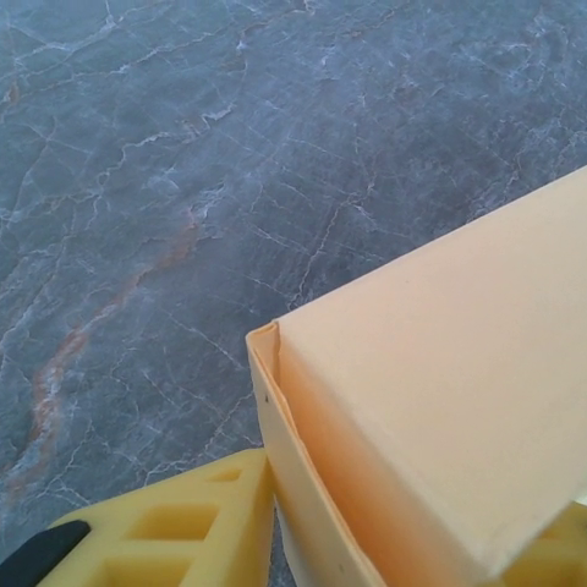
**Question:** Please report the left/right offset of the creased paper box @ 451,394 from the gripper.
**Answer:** right: 0.5 in

